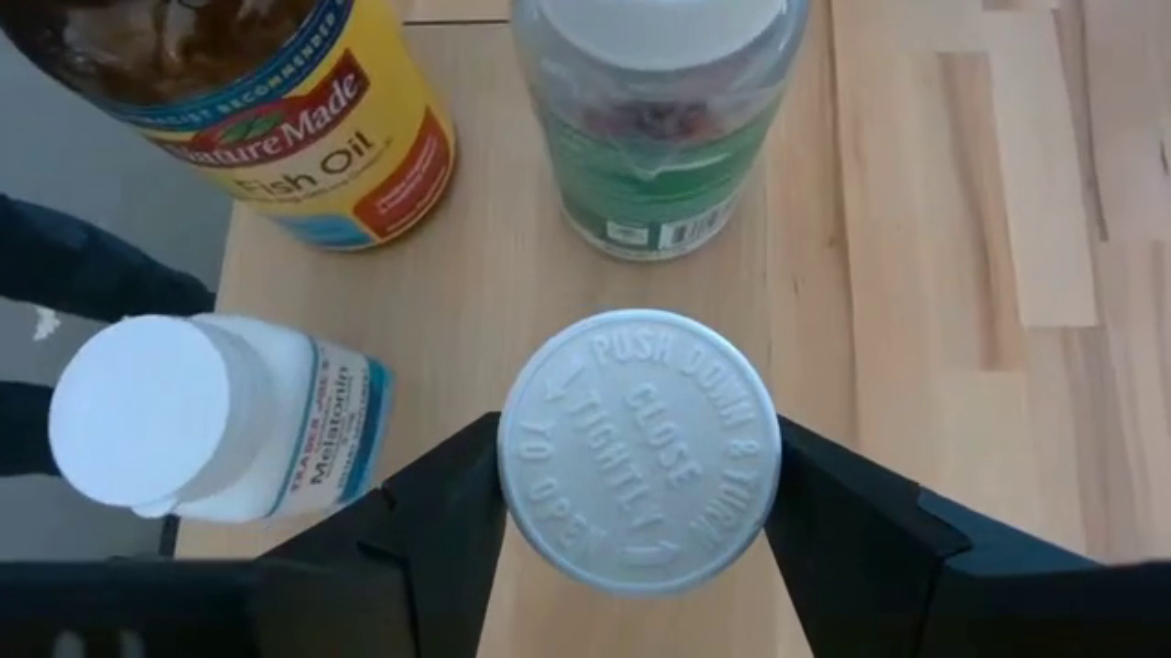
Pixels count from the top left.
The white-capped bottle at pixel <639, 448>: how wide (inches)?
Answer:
1.6 in
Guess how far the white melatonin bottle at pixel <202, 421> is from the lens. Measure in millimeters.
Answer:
118 mm
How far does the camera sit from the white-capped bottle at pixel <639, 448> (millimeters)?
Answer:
85 mm
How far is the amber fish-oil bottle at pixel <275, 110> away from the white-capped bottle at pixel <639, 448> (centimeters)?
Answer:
11.0 cm
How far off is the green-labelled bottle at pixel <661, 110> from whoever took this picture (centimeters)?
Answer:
11.5 cm
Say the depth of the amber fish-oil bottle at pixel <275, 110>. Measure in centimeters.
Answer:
12.9 cm
